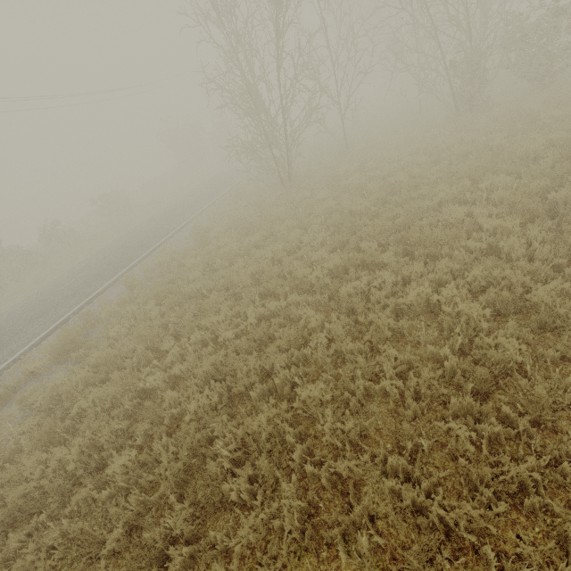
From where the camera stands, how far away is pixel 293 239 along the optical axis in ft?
31.4

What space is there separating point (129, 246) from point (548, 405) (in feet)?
60.5

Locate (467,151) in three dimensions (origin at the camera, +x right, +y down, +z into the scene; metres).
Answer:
(6.88, -5.06, 10.77)

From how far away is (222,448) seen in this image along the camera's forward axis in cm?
437

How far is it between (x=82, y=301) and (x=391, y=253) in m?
12.3

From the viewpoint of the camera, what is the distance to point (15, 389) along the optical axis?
26.7ft

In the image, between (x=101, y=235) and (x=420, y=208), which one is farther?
(x=101, y=235)

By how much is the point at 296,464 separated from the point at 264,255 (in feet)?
22.8

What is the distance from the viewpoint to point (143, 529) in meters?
4.03

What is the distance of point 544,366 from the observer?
3.96 m

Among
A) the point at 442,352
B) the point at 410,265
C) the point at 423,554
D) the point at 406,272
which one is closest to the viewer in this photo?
the point at 423,554

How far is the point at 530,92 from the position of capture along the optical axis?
14.5 metres

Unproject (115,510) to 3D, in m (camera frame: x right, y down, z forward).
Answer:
(-2.40, 3.17, 4.02)

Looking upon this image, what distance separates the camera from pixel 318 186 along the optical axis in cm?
1377

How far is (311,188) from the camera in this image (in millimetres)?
13477

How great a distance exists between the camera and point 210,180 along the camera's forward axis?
2841 centimetres

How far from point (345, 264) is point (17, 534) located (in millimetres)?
7510

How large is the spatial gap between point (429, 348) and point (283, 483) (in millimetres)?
2994

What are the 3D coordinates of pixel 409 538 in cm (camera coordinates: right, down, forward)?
(132, 270, 305)

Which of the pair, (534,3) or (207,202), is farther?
(534,3)

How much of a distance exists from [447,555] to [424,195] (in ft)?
28.0

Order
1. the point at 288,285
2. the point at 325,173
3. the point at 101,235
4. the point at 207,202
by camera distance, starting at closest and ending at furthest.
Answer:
the point at 288,285
the point at 325,173
the point at 207,202
the point at 101,235

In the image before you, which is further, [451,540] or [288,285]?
[288,285]
